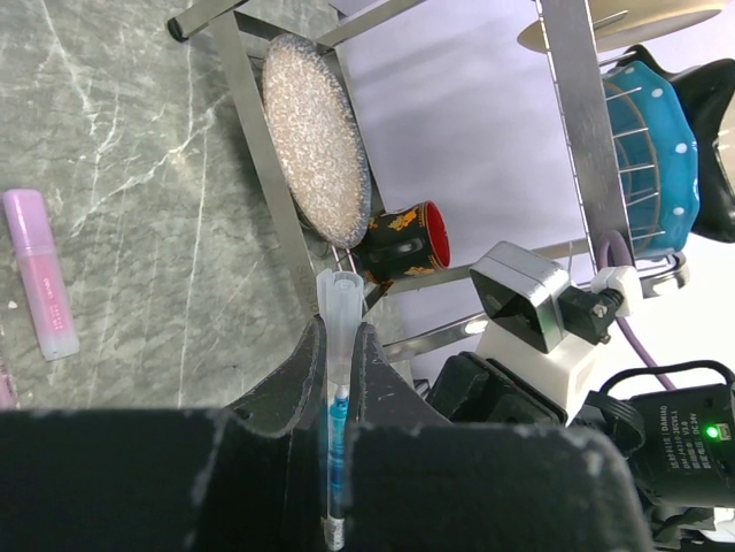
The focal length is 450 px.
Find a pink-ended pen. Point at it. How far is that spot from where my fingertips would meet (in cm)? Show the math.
Where the fingertips would meet: at (348, 332), depth ≈ 14.9 cm
Pink-ended pen: at (31, 236), depth ≈ 30.1 cm
Forward = object depth − fingertip depth = 30.1 − 14.9 = 15.2 cm
Right of the fingertips ≈ -22.1 cm
Down from the fingertips ≈ -4.7 cm
Total distance = √(forward² + right² + down²) = √(15.2² + (-22.1)² + (-4.7)²) = 27.2 cm
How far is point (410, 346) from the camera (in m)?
0.484
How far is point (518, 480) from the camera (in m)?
0.031
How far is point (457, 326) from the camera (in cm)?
47.7
